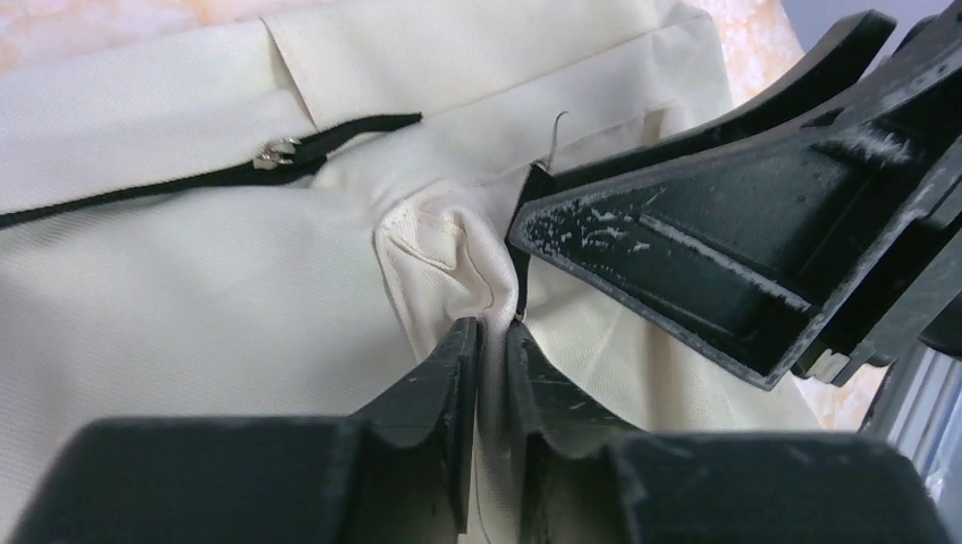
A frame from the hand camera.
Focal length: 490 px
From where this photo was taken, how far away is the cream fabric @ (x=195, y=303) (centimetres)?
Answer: I'd say 14.5cm.
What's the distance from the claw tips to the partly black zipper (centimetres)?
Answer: Estimated at 8.7cm.
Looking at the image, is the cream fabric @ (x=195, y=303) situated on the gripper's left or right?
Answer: Left, judging by the image.
